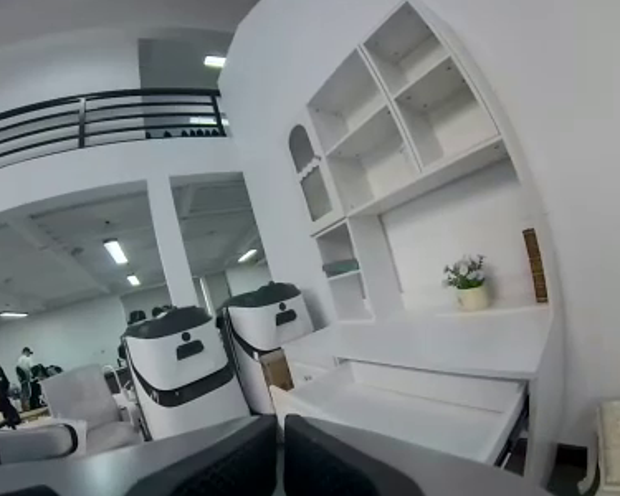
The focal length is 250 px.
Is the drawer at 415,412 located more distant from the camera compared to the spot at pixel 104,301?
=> Nope
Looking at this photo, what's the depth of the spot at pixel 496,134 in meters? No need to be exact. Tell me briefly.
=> The depth of the spot at pixel 496,134 is 0.6 m.
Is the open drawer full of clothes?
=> No, it looks empty.
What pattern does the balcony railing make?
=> The railing makes a pattern of dark horizontal bars.
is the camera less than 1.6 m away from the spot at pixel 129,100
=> Nope
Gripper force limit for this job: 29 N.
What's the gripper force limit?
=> 29 N
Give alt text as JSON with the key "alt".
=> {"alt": "A white desk with an open drawer, shelves above it and a small potted plant, in a room with a railed balcony"}
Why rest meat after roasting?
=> Resting lets the juices settle back into the meat, so less runs out when it is cut.
